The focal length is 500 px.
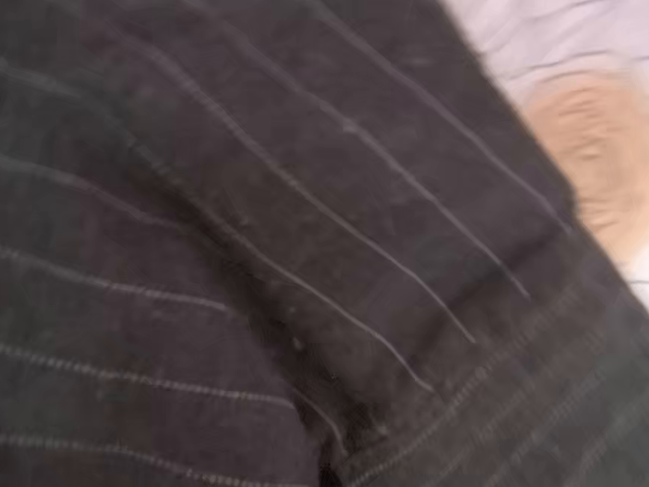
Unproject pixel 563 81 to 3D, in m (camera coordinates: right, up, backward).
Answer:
(0.044, 0.028, -0.093)

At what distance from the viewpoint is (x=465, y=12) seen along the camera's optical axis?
8.7 cm

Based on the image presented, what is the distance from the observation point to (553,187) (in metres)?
0.098

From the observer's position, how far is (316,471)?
0.094 metres

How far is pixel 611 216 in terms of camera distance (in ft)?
0.334

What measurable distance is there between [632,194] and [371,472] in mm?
74

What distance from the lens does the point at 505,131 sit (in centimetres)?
9.3

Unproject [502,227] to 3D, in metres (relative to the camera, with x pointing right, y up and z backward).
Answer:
(0.034, 0.003, -0.098)

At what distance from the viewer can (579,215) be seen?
0.330 feet

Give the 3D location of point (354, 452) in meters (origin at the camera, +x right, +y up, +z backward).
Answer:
(0.006, -0.039, -0.103)

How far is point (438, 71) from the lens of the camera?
8.8 cm

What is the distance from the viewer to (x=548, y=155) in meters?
0.096

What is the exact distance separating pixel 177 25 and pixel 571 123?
0.239 feet

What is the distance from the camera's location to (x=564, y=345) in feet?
0.351
